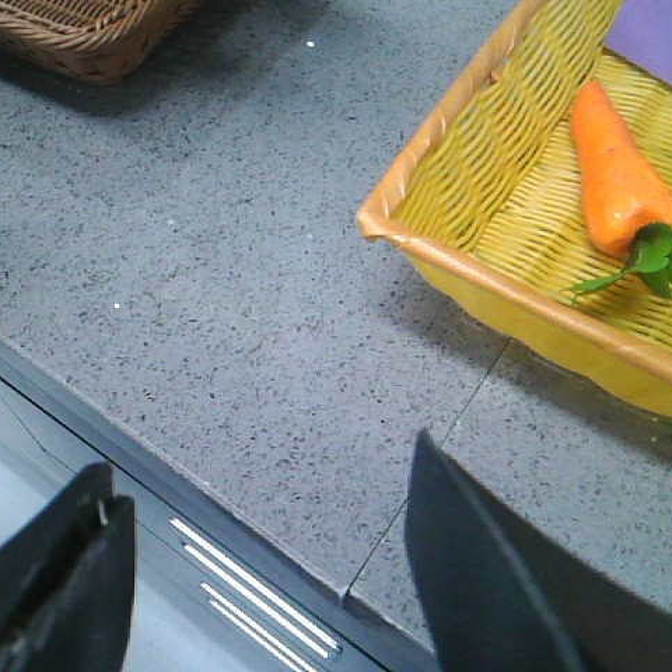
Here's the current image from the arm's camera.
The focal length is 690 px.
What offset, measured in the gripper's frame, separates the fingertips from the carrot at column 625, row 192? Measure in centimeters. Your fingertips get to the carrot at column 625, row 192 if you move the hand 17 cm right, 1 cm up and 23 cm forward.
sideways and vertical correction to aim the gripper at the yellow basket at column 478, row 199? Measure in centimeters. The alignment correction needed for the yellow basket at column 478, row 199 in the gripper frame is 11 cm right and 0 cm up.
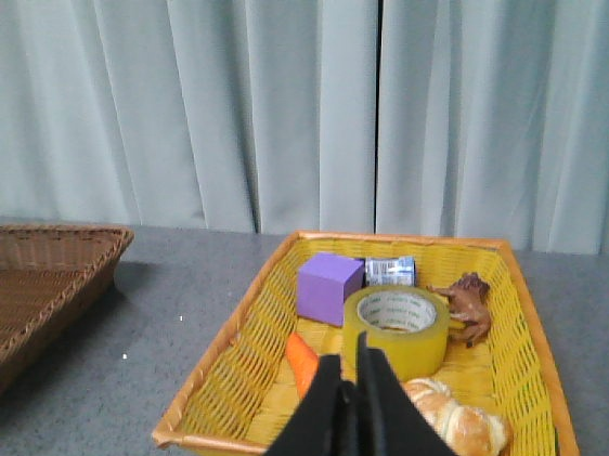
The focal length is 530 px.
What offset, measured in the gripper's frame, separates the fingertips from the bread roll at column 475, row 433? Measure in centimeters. Your fingertips get to the bread roll at column 475, row 433 if you move the hand 9 cm right, 20 cm down and 22 cm forward.
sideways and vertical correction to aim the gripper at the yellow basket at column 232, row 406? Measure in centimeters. The alignment correction needed for the yellow basket at column 232, row 406 in the gripper frame is 10 cm left and 21 cm down.
